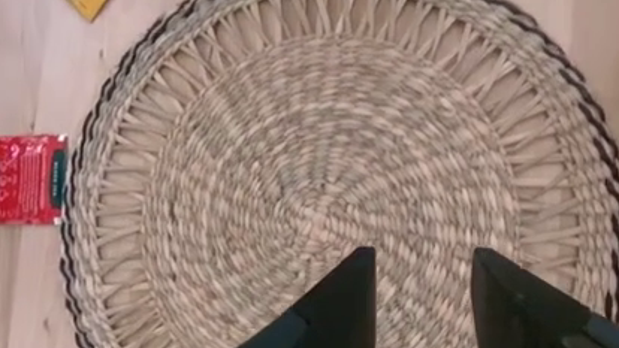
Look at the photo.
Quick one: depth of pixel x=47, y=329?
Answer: 14.5 inches
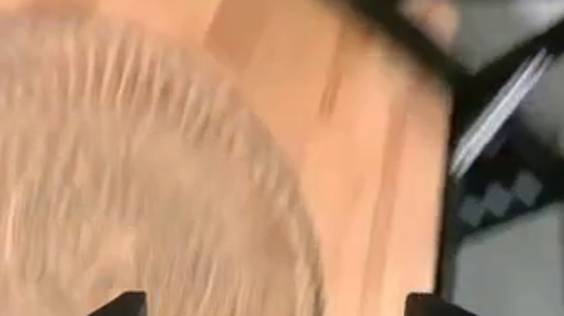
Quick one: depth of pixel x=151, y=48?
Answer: 20.7 inches
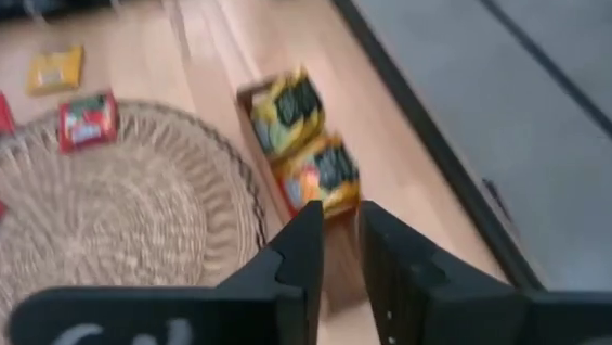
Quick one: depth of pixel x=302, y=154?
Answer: 14.1 inches
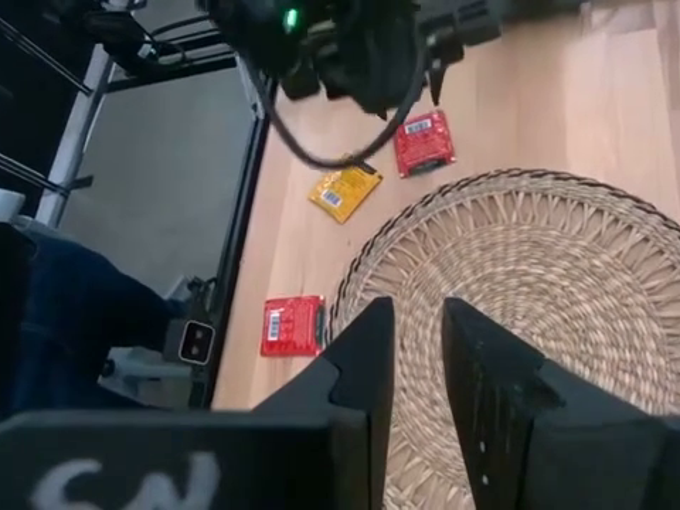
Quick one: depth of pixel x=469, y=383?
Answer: 3.4 inches
